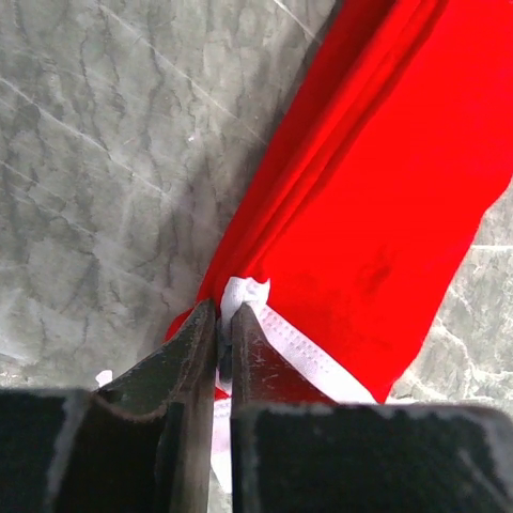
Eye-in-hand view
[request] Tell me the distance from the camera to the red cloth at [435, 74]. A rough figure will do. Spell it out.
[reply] Sixteen centimetres.
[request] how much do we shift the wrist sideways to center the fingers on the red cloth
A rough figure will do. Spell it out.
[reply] Right seven centimetres.
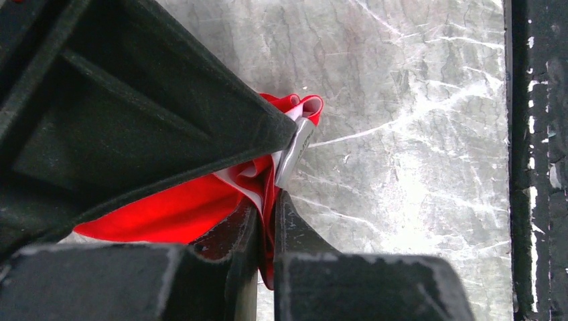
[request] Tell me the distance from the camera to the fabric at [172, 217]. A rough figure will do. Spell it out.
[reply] Seventeen centimetres.
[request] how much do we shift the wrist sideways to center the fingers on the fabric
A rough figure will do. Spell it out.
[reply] Left six centimetres.
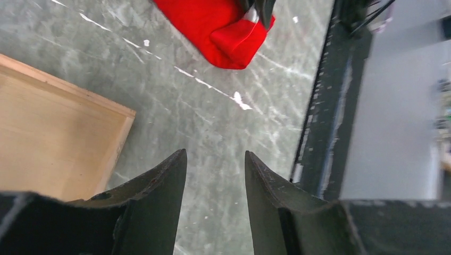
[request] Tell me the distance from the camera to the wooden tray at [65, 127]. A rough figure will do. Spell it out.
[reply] Twenty centimetres.
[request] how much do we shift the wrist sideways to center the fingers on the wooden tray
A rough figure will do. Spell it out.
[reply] Left fourteen centimetres.
